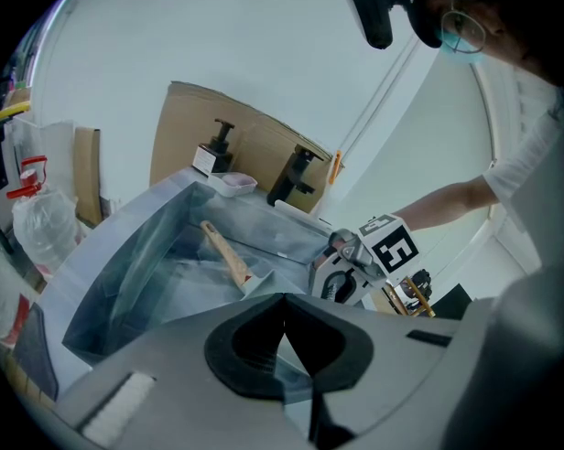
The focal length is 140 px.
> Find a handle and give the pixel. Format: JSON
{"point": [226, 254]}
